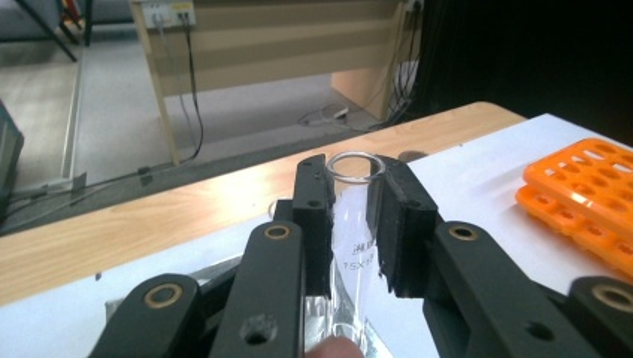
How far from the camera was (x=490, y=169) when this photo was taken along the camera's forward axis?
0.366 m

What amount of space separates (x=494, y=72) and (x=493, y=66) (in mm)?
24

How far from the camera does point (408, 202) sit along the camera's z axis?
0.264 feet

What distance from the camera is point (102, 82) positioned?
2.286 meters

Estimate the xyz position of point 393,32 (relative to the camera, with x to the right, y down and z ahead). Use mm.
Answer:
(386, -737, 1618)

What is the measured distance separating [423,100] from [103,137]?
160.3cm

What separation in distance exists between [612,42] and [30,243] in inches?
50.27

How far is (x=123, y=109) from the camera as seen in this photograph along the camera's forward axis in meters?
1.951

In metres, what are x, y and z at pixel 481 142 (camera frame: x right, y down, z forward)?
(0.212, -0.047, 0.415)

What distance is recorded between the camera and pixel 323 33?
1483 millimetres

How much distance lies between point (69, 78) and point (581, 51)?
2.937 metres

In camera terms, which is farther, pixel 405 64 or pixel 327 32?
pixel 405 64

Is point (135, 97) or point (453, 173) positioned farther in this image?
point (135, 97)

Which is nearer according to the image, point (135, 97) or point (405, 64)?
point (405, 64)

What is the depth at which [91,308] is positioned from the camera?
21.9 cm

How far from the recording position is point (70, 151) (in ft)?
5.137

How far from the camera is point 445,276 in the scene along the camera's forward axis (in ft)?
0.218
